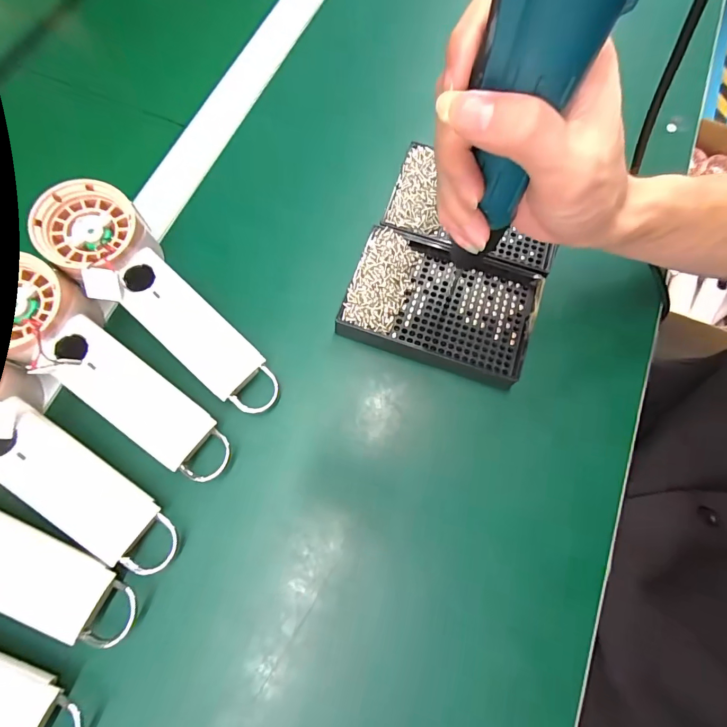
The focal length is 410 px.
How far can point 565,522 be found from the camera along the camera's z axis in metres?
0.28

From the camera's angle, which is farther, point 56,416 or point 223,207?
point 223,207

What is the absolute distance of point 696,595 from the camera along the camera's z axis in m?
0.24

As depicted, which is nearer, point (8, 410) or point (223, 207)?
point (8, 410)

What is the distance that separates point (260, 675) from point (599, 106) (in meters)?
0.34

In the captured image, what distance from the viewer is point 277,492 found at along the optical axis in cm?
27.7

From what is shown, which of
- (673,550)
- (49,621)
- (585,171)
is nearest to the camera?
(585,171)

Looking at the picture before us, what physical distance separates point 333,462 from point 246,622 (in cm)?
11.1

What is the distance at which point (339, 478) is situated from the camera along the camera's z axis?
28.6 cm

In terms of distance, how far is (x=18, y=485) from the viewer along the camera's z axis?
24.2 centimetres

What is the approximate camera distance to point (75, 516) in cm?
24.5

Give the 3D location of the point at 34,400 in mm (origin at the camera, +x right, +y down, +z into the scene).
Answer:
(-222, 25, 276)

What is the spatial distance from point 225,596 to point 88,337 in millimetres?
190

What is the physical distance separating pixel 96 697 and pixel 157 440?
151 mm

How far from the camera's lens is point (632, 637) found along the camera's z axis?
0.28 metres

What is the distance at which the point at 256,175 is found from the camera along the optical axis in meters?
0.38

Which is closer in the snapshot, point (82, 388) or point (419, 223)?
point (82, 388)

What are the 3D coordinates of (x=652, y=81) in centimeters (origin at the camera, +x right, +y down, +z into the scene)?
(14.5, -14.1, 20.4)

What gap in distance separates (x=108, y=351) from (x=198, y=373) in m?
0.06

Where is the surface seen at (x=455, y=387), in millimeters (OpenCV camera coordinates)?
(69, 18, 307)

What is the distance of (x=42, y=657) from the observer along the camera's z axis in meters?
0.24

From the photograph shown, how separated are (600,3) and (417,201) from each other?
200 millimetres

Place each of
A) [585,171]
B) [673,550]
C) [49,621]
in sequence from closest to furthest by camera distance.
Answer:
[585,171] < [49,621] < [673,550]
